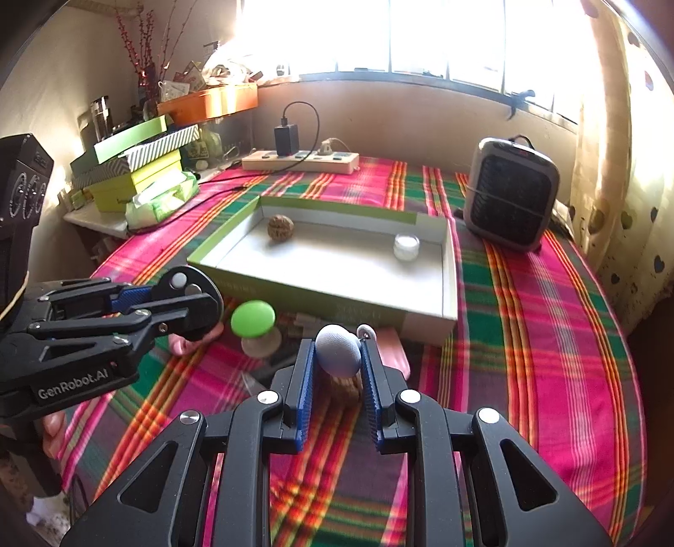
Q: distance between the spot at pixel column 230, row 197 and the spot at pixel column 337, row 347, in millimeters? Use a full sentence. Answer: The spot at pixel column 230, row 197 and the spot at pixel column 337, row 347 are 392 mm apart.
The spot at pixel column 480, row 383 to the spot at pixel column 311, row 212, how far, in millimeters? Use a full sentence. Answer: The spot at pixel column 480, row 383 and the spot at pixel column 311, row 212 are 263 mm apart.
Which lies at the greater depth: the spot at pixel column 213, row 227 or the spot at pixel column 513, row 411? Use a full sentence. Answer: Given the spot at pixel column 213, row 227 and the spot at pixel column 513, row 411, the farther one from the lens is the spot at pixel column 213, row 227.
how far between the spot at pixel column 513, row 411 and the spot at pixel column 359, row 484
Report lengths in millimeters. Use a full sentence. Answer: The estimated distance from the spot at pixel column 359, row 484 to the spot at pixel column 513, row 411 is 123 mm.
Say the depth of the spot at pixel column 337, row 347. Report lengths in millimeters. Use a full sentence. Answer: From where the picture was taken, the spot at pixel column 337, row 347 is about 108 mm away.
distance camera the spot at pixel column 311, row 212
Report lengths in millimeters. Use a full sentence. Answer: The z-distance from the camera to the spot at pixel column 311, row 212 is 315 mm.
